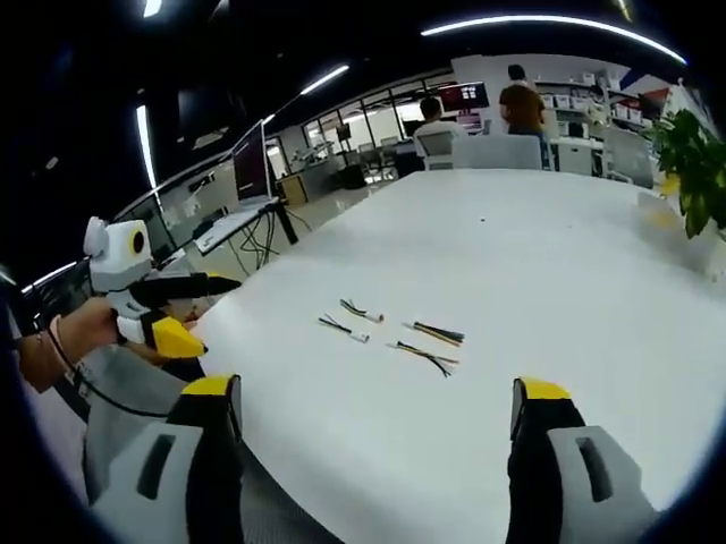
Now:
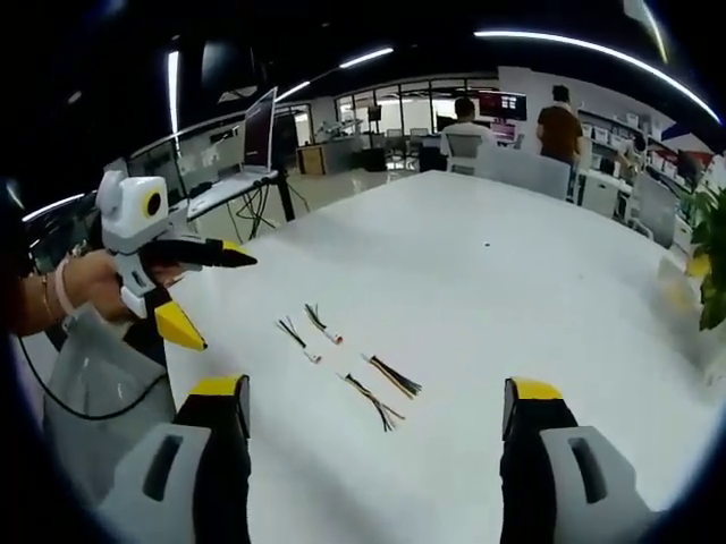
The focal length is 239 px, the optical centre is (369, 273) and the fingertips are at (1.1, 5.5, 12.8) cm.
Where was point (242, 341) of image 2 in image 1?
[287, 343]
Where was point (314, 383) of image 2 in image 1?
[367, 357]
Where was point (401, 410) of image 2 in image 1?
[454, 357]
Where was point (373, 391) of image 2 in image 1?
[425, 349]
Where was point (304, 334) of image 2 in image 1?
[346, 323]
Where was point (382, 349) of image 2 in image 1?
[421, 316]
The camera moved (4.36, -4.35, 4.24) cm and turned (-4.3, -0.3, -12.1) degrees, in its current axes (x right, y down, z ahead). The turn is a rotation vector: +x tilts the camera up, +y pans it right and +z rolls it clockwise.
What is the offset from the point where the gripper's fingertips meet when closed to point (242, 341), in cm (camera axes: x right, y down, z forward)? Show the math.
Same point in image 1: (287, 343)
Lens distortion: too large to triangulate
Estimated depth: about 29.9 cm
Right of the camera: about -18.3 cm
Down from the camera: about 9.9 cm
Offset = (right, down, depth) - fingertips = (-18.3, 9.9, 29.9) - (1.1, 5.5, 12.8) = (-19.4, 4.4, 17.1) cm
Between the fingers? no
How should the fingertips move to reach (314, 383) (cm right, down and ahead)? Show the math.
Same point in image 1: (367, 357)
Lens distortion: too large to triangulate
Estimated depth: about 24.2 cm
Right of the camera: about -6.1 cm
Down from the camera: about 12.4 cm
Offset = (right, down, depth) - fingertips = (-6.1, 12.4, 24.2) - (1.1, 5.5, 12.8) = (-7.2, 6.9, 11.4) cm
Between the fingers? no
